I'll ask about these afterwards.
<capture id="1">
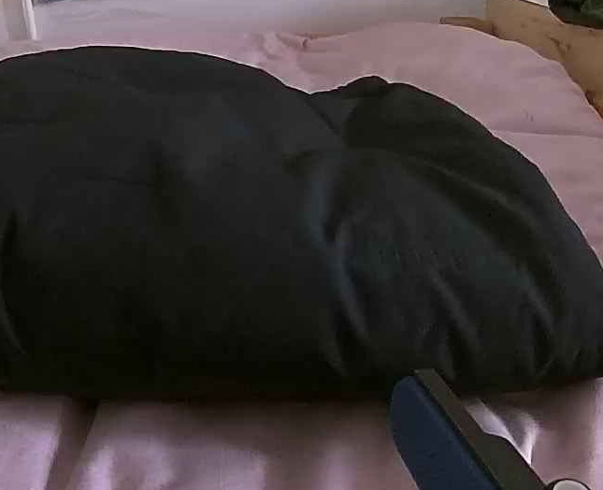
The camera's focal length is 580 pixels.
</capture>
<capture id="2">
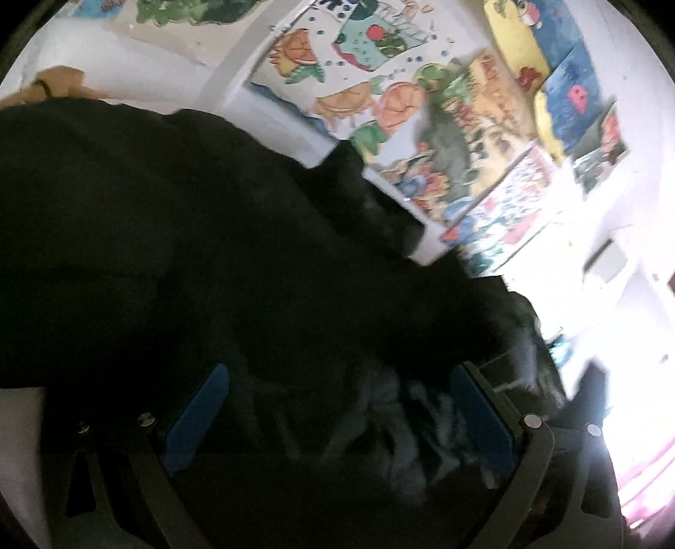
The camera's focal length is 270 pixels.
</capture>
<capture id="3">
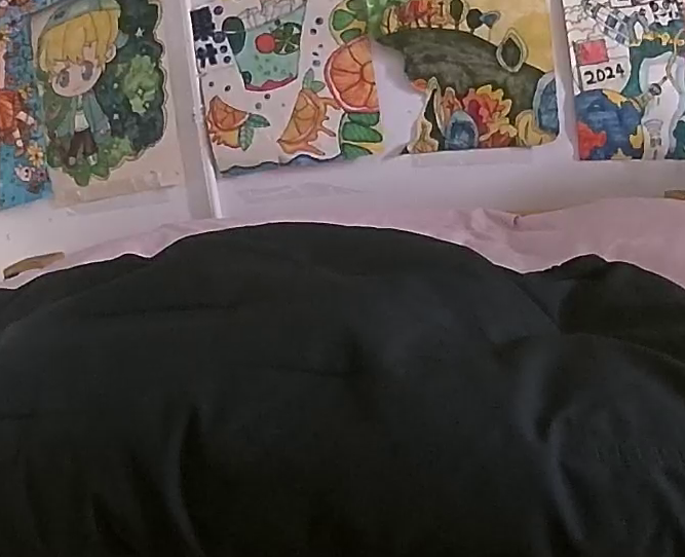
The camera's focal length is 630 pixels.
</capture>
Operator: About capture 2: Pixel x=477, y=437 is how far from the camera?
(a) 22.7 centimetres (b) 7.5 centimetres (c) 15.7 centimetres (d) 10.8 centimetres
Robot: (b)
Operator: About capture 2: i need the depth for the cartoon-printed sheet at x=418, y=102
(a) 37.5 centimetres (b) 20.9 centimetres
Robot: (a)
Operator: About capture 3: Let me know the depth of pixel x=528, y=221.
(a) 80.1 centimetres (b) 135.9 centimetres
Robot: (a)
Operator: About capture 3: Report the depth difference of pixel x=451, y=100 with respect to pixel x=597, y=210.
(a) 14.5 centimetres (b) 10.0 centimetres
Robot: (a)
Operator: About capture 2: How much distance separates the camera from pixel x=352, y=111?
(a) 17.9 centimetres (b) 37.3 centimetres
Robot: (b)
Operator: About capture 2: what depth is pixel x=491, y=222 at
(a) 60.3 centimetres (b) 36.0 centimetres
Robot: (a)
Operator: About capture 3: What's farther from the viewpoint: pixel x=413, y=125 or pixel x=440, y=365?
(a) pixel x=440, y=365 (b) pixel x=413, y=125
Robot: (b)
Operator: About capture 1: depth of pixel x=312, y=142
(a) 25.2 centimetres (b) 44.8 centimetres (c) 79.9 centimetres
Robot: (a)
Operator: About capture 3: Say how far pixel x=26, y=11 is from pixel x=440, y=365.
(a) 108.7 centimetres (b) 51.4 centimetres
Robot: (a)
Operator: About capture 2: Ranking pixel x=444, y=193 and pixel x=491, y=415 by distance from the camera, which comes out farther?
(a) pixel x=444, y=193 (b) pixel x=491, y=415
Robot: (a)
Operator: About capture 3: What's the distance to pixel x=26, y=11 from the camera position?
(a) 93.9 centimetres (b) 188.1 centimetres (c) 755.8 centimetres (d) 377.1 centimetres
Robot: (a)
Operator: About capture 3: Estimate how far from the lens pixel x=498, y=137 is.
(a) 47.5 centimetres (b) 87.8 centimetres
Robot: (b)
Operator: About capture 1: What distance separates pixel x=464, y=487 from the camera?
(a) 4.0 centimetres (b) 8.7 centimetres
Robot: (b)
